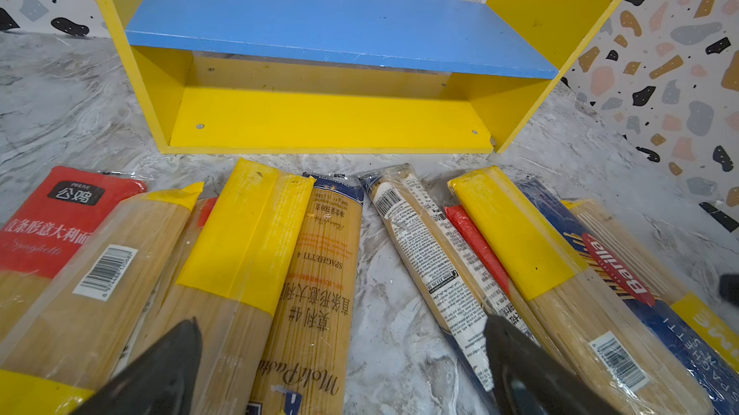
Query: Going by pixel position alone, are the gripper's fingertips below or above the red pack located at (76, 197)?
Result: Below.
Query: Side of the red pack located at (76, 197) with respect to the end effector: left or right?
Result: Left.
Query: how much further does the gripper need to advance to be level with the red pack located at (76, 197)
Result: 17.2cm.
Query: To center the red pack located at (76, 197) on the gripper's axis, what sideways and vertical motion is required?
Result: Left: 24.9cm, down: 4.8cm.
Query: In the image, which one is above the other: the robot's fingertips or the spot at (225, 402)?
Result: The robot's fingertips.
